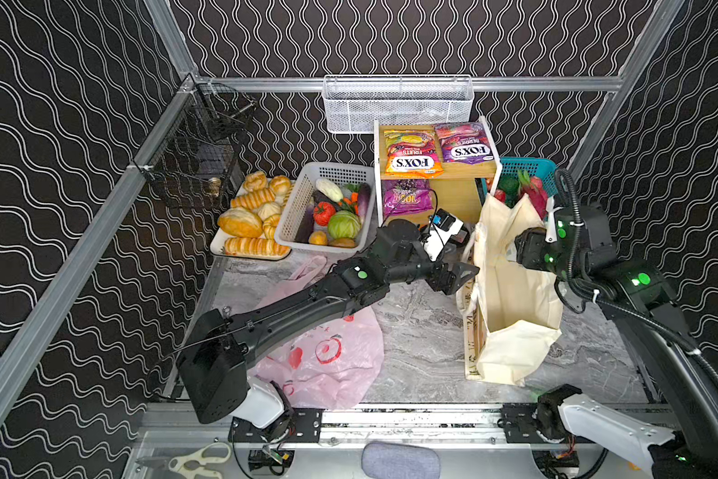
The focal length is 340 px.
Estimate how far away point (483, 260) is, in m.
0.74
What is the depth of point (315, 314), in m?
0.50
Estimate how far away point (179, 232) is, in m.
0.91
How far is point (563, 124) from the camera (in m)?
1.08
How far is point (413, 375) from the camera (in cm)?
83.1
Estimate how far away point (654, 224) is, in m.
0.84
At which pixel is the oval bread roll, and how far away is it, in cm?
(240, 222), 106.2 cm
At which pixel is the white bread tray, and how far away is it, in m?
(218, 246), 1.052 m
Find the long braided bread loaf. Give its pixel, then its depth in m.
(235, 245), 1.033 m
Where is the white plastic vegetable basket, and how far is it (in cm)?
(328, 207), 107.1 cm
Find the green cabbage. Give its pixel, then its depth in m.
(344, 224), 1.006 m
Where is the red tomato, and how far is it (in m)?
(323, 211), 1.063 m
